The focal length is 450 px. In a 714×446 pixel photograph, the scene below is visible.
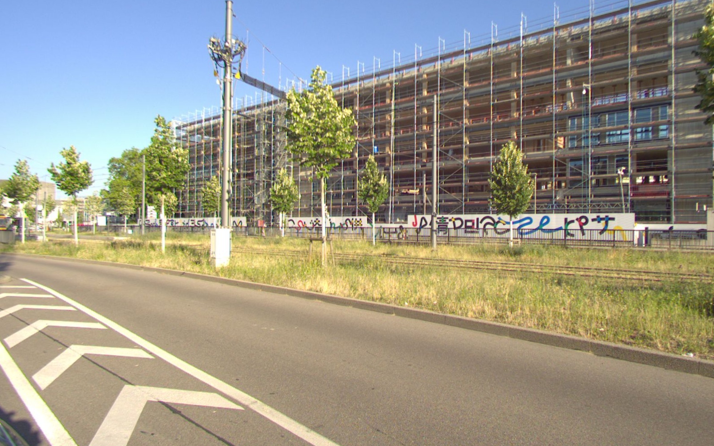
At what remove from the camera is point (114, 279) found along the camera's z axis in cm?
1281

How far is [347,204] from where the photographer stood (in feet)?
196

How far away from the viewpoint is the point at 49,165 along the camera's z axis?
25.6m

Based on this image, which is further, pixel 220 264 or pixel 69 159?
pixel 69 159

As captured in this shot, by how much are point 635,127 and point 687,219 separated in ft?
27.7

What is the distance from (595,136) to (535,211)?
10.3 metres

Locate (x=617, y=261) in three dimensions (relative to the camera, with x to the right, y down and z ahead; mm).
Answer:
(12040, 1750, 20444)

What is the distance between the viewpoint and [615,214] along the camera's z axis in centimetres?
3332

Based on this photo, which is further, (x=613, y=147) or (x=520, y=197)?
(x=613, y=147)

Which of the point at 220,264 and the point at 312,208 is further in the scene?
the point at 312,208

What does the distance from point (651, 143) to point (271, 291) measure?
3993cm

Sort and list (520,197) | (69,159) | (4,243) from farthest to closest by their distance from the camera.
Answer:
(4,243) > (69,159) > (520,197)

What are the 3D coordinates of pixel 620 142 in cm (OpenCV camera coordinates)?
(2302, -686, 3859)

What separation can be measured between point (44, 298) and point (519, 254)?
2040cm

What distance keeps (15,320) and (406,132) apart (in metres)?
50.2

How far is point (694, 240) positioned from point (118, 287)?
38.4m

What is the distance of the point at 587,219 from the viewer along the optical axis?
3462 centimetres

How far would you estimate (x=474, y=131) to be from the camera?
48.5 m

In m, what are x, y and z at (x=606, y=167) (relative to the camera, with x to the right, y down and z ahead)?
(22.44, -4.88, 39.84)

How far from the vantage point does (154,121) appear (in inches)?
798

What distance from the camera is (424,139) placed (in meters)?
52.8

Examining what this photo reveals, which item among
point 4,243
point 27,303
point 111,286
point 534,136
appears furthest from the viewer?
point 534,136

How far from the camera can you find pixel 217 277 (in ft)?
39.0
